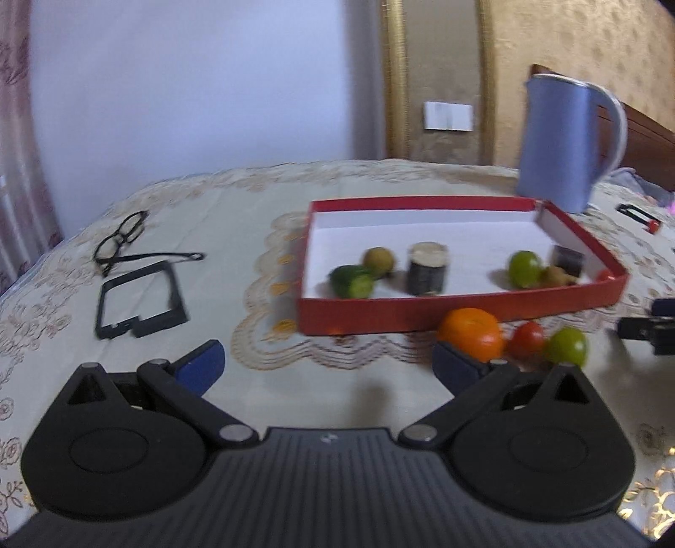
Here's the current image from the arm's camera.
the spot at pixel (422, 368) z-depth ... 18.8 cm
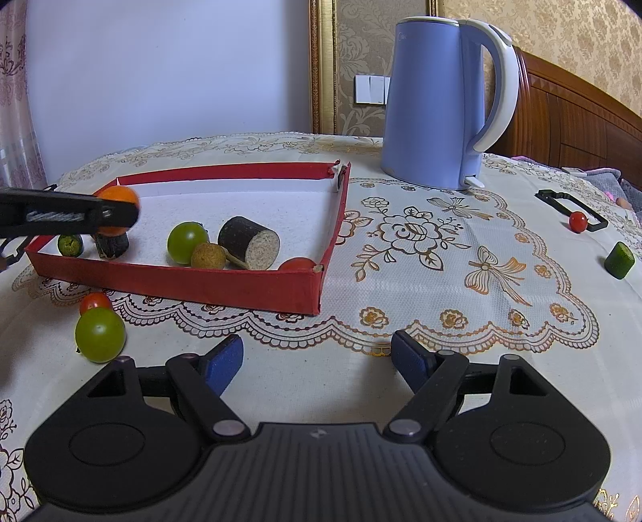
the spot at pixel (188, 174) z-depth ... 33.2 cm
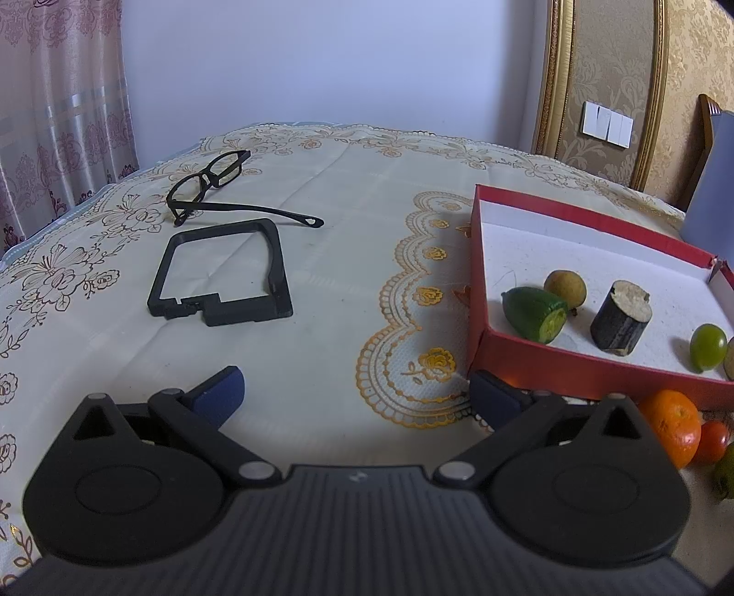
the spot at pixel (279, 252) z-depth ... 23.4 cm
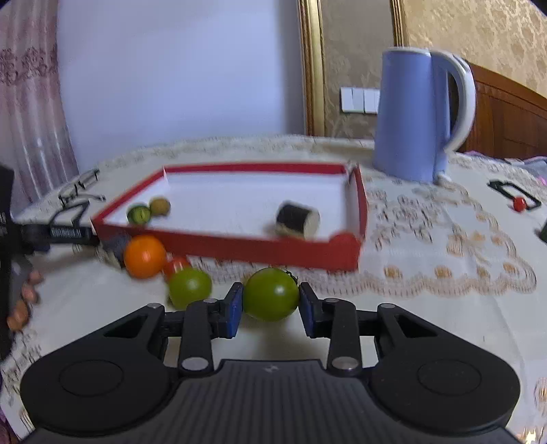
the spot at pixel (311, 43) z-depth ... 70.6 cm
